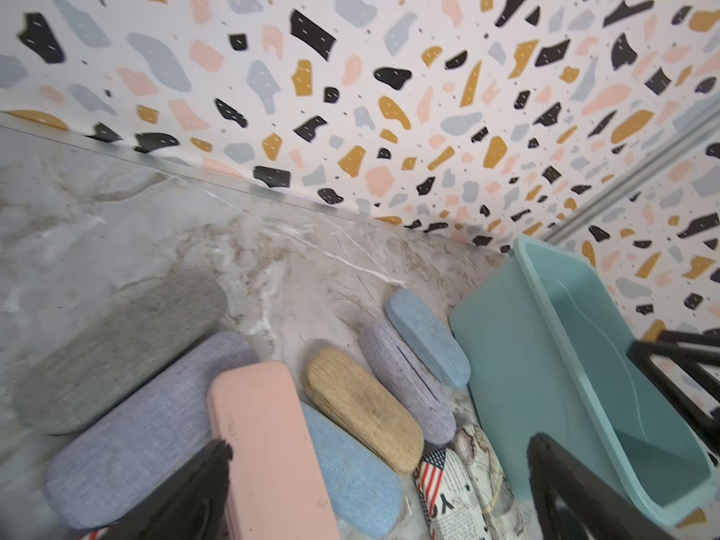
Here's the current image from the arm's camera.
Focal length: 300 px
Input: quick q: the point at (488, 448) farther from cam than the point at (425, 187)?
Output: no
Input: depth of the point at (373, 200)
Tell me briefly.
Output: From the lens, the point at (373, 200) is about 55.5 centimeters away.
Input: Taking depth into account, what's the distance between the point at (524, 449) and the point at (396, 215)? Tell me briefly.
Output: The real-world distance between the point at (524, 449) and the point at (396, 215) is approximately 41.1 centimeters.
